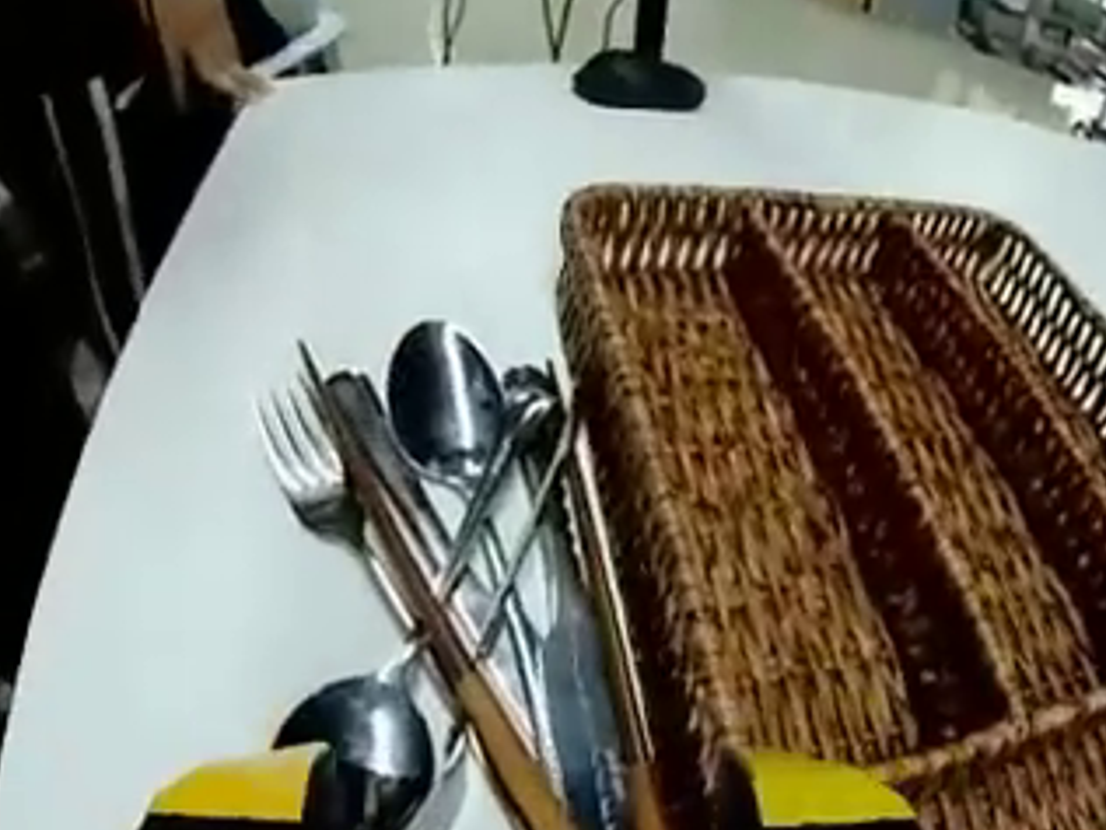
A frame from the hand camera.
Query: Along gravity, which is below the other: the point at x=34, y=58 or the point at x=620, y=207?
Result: the point at x=620, y=207
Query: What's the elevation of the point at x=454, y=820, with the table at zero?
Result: 0.000 metres
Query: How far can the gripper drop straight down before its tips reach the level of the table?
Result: 0.069 metres
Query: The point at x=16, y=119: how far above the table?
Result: 0.039 metres
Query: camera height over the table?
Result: 0.200 metres
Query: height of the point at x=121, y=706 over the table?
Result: 0.000 metres
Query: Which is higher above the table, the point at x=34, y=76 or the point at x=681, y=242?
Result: the point at x=34, y=76
